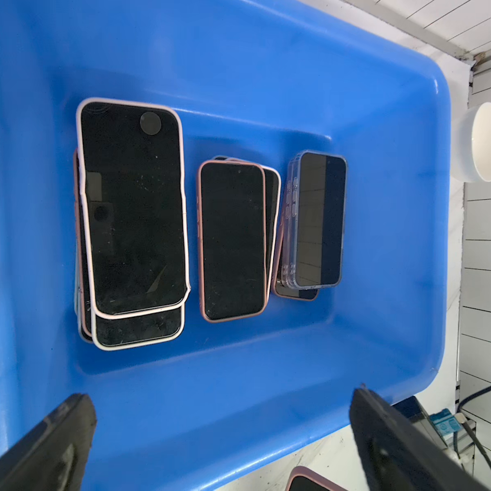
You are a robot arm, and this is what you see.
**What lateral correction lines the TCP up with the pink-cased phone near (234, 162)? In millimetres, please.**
right 24

